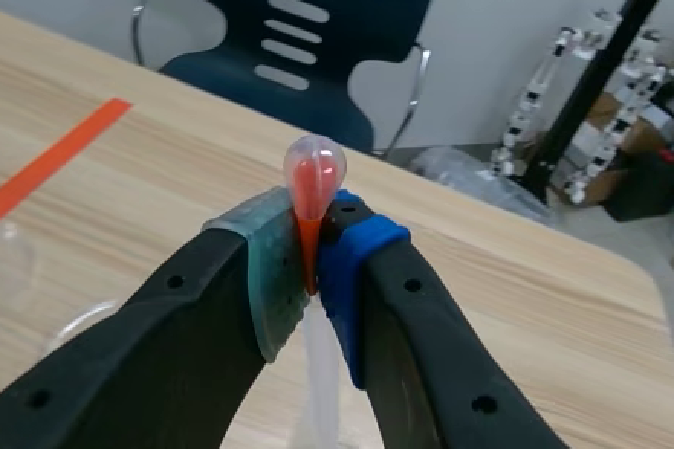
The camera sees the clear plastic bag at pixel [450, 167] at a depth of 1734 mm.
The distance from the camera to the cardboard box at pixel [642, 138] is 1895 mm.
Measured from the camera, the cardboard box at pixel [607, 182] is 1951 mm away.
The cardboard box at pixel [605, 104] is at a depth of 1845 mm.
